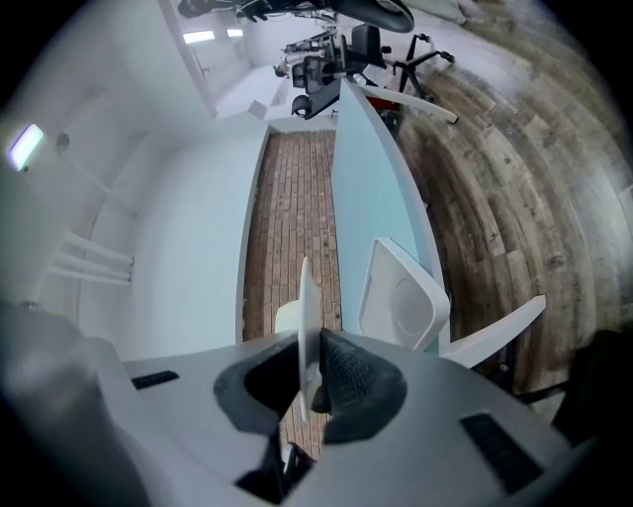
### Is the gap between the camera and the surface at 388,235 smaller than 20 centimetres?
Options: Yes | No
No

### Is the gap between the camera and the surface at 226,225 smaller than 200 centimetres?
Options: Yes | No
Yes

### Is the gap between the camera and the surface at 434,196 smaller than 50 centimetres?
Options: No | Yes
No

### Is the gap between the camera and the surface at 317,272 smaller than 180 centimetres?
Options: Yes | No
Yes

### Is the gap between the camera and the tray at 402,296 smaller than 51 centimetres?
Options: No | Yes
Yes

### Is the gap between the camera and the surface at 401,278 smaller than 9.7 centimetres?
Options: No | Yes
No

